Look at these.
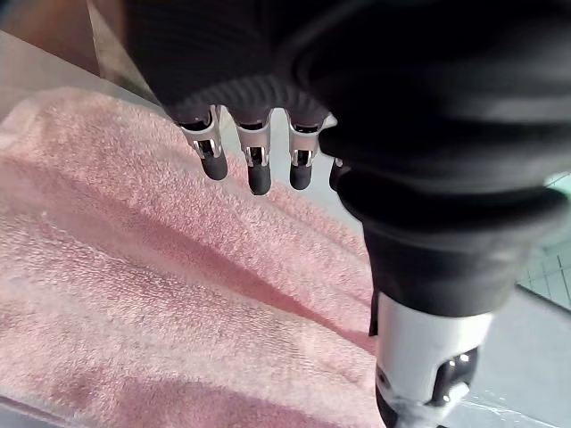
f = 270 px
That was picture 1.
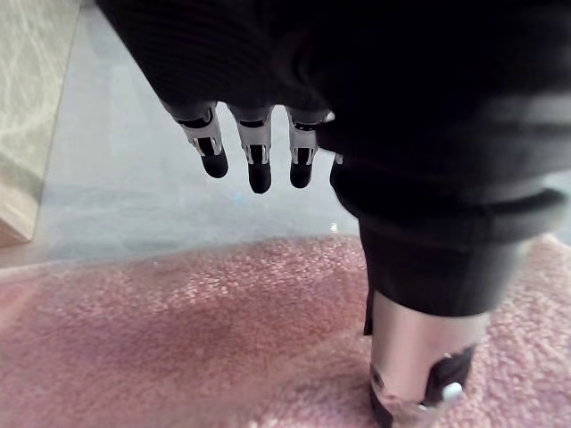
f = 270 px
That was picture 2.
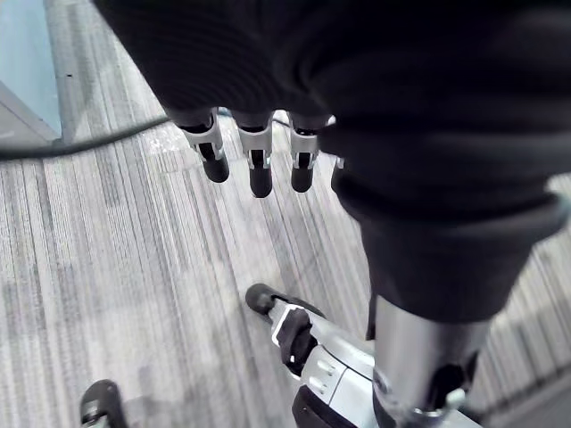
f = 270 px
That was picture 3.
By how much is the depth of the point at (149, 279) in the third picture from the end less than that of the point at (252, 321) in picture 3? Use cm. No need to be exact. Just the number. 40
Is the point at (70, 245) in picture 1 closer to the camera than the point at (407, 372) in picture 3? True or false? False
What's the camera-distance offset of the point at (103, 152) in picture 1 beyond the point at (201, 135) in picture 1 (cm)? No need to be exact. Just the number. 8
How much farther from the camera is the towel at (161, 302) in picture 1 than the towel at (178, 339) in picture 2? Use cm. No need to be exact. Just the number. 4
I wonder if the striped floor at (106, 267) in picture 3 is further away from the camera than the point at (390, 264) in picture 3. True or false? True
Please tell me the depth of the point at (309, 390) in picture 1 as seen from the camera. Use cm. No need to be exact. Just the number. 19
